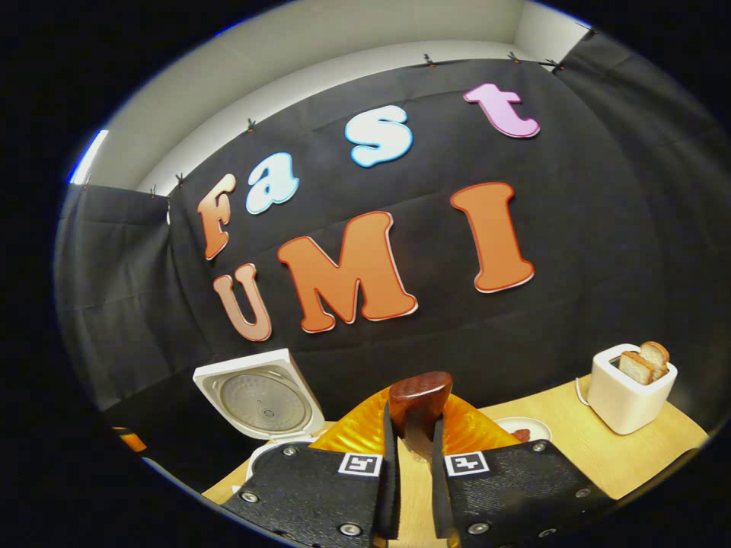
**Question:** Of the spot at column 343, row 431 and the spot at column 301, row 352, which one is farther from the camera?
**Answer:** spot at column 301, row 352

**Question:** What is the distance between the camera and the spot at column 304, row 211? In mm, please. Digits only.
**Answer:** 694

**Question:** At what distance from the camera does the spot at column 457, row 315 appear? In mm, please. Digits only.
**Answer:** 589

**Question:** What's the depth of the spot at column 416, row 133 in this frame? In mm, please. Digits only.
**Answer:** 579

